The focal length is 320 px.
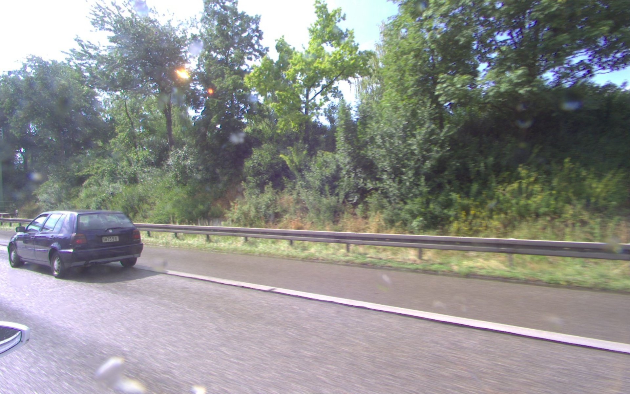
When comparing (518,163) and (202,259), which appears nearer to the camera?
(202,259)

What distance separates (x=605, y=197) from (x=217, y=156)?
61.3 feet

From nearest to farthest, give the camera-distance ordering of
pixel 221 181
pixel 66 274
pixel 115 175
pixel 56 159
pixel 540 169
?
1. pixel 66 274
2. pixel 540 169
3. pixel 221 181
4. pixel 115 175
5. pixel 56 159

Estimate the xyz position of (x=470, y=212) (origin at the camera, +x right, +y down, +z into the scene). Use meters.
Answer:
(5.17, 0.32, 10.73)

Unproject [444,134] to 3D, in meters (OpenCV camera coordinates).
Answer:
(4.46, -2.27, 11.14)

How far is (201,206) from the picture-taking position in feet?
56.3

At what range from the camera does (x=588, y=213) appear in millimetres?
9134

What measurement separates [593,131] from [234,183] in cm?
1693

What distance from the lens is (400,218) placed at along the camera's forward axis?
11.8m

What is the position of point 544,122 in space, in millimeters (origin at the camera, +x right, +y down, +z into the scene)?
(9059, -3040, 12734)

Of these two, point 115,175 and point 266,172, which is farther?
point 115,175

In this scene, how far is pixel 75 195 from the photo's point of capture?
28.6m

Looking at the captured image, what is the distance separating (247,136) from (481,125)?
1301cm

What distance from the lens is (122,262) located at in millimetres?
8538

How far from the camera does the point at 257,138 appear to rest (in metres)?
21.9

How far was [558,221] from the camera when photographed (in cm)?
954

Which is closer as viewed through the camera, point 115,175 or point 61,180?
point 115,175

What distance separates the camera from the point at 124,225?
300 inches

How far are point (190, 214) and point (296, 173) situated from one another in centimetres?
636

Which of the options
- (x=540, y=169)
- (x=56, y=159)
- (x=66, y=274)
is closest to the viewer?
(x=66, y=274)

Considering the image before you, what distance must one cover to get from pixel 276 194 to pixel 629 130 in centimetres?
1365

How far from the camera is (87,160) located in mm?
30962

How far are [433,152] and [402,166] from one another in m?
1.35
